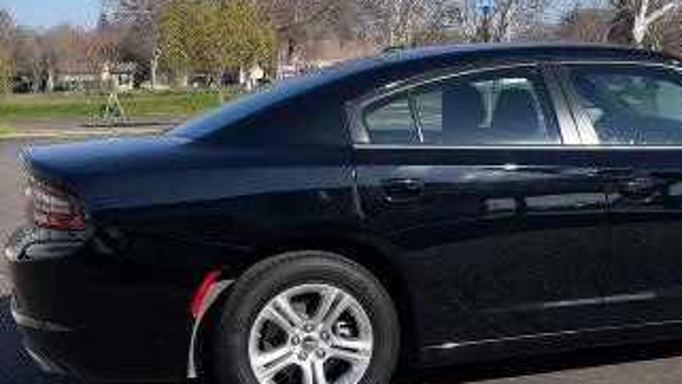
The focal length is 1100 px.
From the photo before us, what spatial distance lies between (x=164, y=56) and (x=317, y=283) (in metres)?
40.2

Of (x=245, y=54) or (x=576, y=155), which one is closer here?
(x=576, y=155)

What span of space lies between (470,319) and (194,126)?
1522 mm

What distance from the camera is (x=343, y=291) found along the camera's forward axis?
440 cm

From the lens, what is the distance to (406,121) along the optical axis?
460 cm

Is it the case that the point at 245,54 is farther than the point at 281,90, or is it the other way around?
the point at 245,54

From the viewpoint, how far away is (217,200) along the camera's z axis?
14.2 ft

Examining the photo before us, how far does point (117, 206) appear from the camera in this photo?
14.0ft

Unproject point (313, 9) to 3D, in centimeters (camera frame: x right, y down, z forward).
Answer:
(-149, -1019, 6249)

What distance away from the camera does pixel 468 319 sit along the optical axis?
4.54 m

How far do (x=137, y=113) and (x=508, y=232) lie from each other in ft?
137

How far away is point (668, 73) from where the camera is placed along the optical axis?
194 inches

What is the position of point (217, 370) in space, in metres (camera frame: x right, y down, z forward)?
(-0.48, 0.70, 4.34)

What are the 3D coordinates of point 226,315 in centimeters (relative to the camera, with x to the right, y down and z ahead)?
(-44, 48, 432)

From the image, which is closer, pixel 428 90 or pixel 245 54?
pixel 428 90

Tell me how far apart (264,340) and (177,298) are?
0.38m

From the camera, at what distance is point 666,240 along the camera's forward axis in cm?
465

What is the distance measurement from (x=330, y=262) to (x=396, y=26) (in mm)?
50687

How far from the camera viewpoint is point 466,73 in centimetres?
474

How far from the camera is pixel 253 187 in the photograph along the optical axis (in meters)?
4.35

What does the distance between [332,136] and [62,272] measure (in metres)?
1.17
